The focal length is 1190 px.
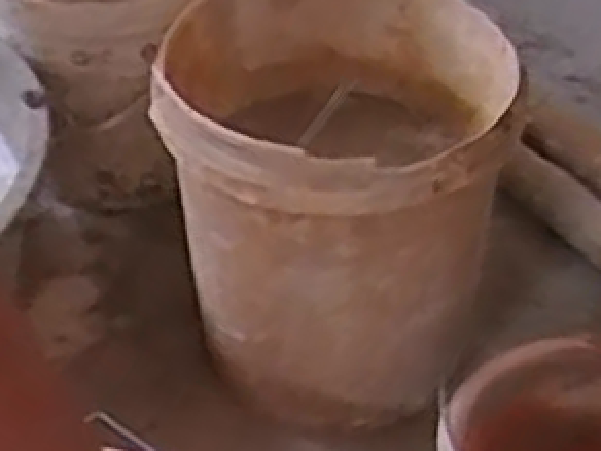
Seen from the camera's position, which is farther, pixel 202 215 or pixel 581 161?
pixel 581 161

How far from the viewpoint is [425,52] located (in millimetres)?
1050

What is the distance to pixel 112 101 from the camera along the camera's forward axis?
1203 mm

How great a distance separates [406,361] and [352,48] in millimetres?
298

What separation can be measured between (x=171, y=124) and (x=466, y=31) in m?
0.263

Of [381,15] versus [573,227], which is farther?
[573,227]

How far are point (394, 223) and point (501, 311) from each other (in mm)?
273

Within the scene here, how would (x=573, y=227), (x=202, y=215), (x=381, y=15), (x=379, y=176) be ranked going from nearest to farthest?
1. (x=379, y=176)
2. (x=202, y=215)
3. (x=381, y=15)
4. (x=573, y=227)

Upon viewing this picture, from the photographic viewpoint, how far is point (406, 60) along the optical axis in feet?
3.517

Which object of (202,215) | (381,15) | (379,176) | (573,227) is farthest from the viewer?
(573,227)

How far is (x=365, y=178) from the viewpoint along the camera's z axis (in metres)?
0.844

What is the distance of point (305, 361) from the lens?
1025mm

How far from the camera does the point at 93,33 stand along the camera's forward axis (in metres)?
1.171

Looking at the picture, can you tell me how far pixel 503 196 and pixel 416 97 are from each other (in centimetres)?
21.6

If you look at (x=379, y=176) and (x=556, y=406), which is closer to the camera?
(x=379, y=176)

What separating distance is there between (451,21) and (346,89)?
0.394 ft

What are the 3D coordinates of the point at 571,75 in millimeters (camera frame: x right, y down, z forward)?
(308, -171, 1367)

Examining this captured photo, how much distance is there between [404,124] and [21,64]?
37.1 centimetres

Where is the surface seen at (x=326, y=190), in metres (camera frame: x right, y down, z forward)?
(0.018, -0.025, 0.848)

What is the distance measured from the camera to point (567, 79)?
1380 millimetres

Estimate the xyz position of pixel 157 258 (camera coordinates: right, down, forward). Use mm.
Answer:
(-157, 36, 1298)

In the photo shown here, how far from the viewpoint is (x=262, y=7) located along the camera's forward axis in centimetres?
107.2

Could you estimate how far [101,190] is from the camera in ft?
4.155
